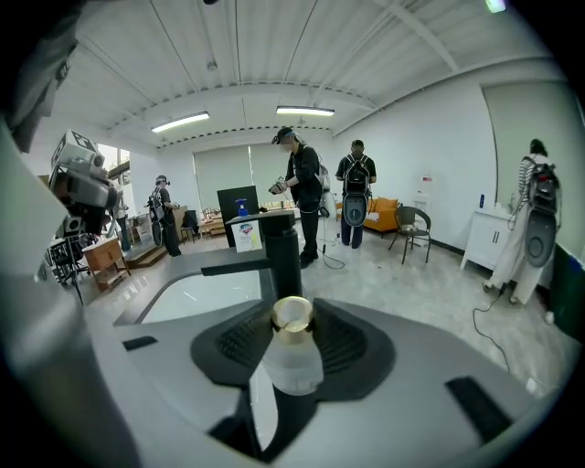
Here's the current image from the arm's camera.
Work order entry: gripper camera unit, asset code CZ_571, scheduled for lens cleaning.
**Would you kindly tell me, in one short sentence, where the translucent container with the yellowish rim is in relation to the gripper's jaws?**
It is between the two dark jaws of the gripper.

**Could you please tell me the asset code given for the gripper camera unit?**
CZ_571

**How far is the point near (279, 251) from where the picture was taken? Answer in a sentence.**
The point near (279, 251) sits about 0.19 metres away.

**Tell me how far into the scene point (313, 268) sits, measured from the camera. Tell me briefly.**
About 1.70 metres.

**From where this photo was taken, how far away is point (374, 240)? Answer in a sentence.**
Point (374, 240) sits about 2.22 metres away.

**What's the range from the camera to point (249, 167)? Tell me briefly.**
Estimated at 3.75 metres.

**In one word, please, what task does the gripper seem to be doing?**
Grasping

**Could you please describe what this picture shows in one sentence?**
A wide-angle view from a gripper shows its dark jaws around a translucent container with a yellowish rim, in a bright white room where several people wearing backpacks are standing.

